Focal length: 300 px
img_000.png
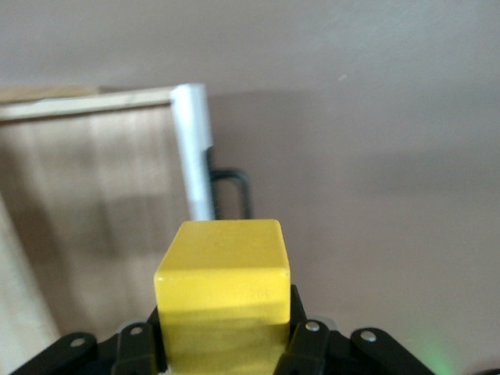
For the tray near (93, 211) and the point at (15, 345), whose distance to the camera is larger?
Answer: tray near (93, 211)
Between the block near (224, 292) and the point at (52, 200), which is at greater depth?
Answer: point at (52, 200)
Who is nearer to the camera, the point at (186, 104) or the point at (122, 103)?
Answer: point at (186, 104)
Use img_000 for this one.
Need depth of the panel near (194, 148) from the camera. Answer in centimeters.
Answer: 22.6
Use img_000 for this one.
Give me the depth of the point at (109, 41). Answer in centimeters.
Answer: 37.5
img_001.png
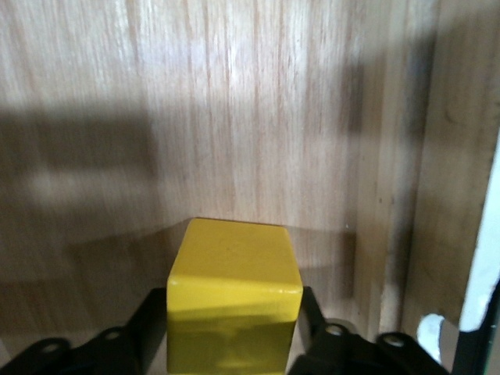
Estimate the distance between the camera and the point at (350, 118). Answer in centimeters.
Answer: 13.8
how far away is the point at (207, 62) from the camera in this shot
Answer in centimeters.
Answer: 13.0
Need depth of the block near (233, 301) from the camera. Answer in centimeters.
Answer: 11.6
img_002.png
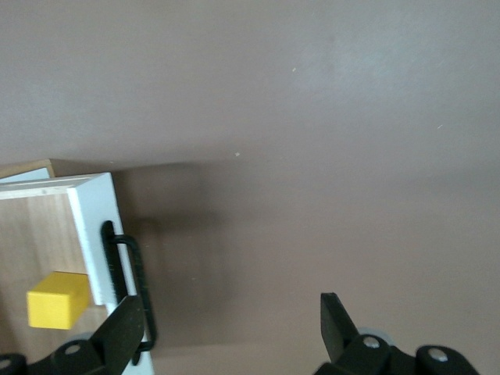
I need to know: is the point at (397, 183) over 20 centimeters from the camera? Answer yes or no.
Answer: yes
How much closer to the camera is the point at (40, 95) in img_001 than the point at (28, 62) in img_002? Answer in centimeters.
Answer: 33.0
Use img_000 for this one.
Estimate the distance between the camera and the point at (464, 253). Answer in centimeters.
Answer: 44.9
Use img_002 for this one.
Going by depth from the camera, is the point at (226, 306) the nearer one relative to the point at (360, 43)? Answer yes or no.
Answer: no
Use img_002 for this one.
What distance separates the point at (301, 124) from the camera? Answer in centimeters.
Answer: 46.5
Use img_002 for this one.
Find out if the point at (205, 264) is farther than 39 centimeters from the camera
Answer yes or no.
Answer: yes
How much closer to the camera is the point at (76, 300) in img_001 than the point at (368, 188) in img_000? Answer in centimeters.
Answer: 24.8
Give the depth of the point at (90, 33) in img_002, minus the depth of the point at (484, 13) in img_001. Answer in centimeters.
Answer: 36.4
